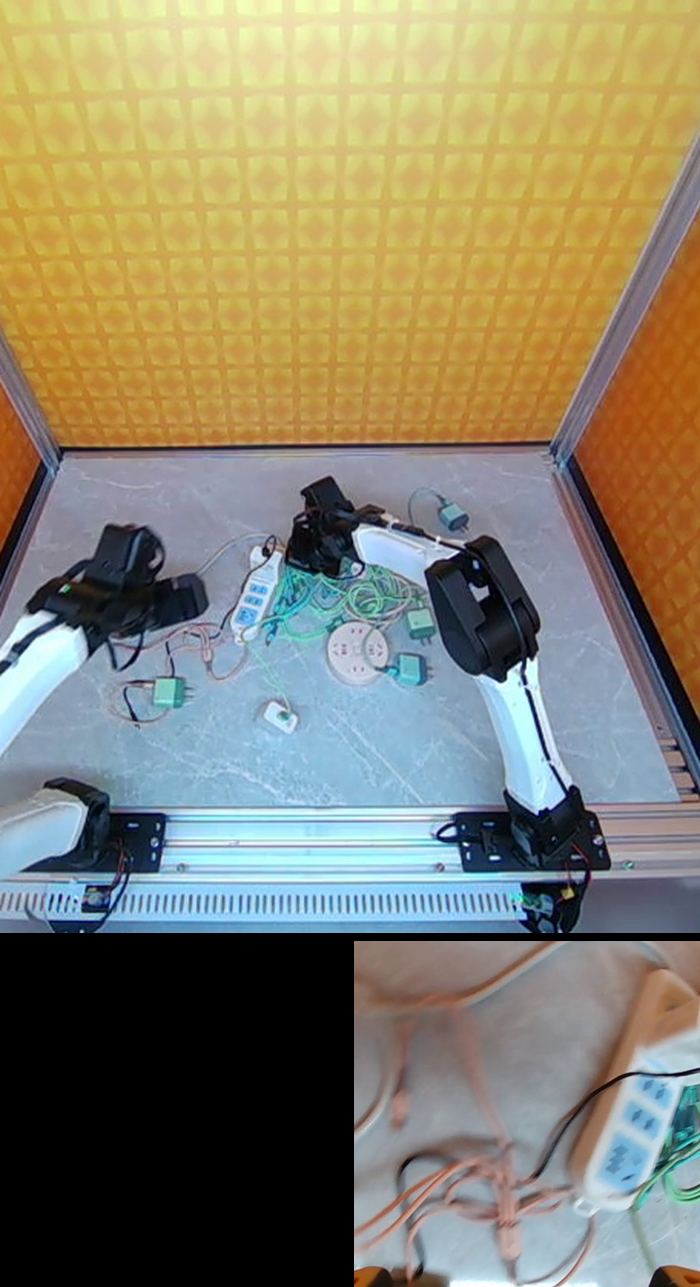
How far should you strafe to line up with the white power strip at pixel (631, 1128)? Answer in centimeters.
right 7.6 cm
In the approach direction, what's the distance between the fingertips and the white power strip at pixel (631, 1128)? Answer in centimeters.
13.0 cm
